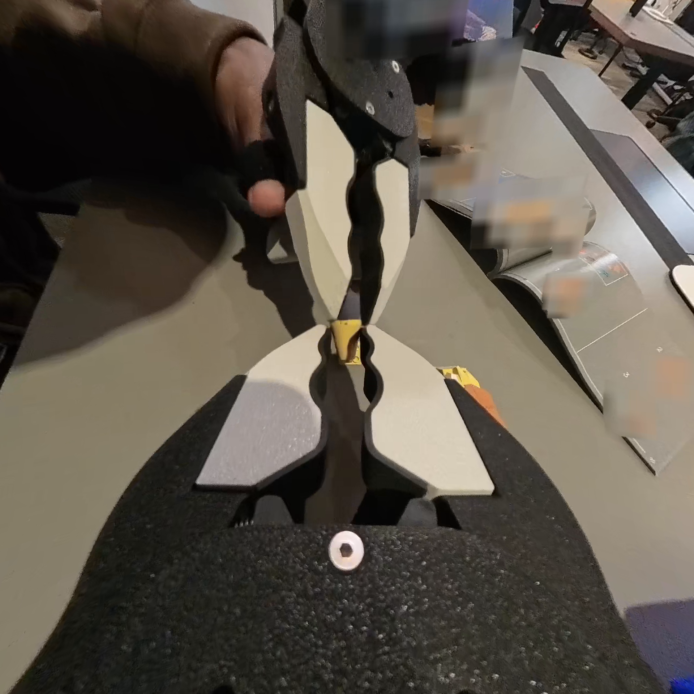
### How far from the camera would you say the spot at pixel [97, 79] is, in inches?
7.1 in

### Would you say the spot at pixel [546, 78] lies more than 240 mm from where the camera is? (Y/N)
Y

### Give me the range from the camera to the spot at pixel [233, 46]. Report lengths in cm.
17.7 cm

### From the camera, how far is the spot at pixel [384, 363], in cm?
10.2 cm

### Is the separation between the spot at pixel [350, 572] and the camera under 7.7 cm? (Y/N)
Y

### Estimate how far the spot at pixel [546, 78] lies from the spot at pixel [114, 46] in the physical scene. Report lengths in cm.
67.4 cm

